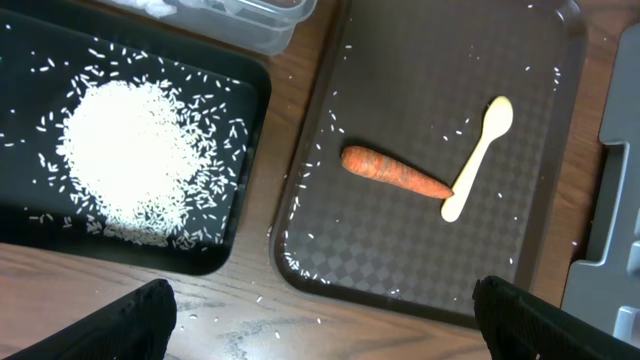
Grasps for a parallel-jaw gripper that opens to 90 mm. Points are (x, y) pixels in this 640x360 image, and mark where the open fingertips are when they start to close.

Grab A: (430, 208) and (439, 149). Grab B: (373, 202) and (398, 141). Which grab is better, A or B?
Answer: B

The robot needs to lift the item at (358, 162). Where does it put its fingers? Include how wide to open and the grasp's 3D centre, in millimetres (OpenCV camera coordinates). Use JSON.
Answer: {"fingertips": [[394, 196], [405, 156]], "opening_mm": 43, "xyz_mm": [80, -5, 338]}

